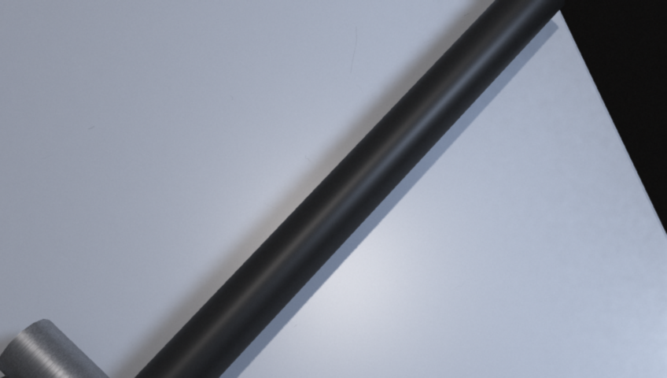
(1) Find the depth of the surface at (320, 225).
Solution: Approx. 0.404 meters
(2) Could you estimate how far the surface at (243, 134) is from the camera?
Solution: Approx. 0.448 meters
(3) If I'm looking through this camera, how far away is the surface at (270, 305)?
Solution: Approx. 0.397 meters
